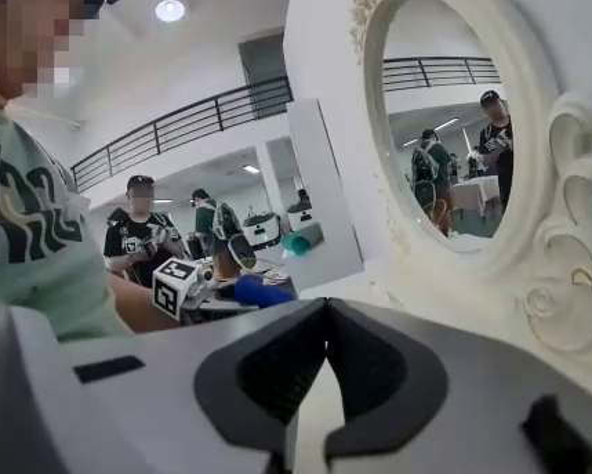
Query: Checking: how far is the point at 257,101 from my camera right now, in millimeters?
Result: Its depth is about 3572 mm.
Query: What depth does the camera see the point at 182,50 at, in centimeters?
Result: About 327.8 cm.
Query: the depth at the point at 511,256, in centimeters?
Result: Roughly 21.1 cm.
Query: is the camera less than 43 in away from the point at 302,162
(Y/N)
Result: N
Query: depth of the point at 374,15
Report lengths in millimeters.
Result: It's about 289 mm away.
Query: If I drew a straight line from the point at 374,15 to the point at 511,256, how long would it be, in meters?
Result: It's about 0.567 m.
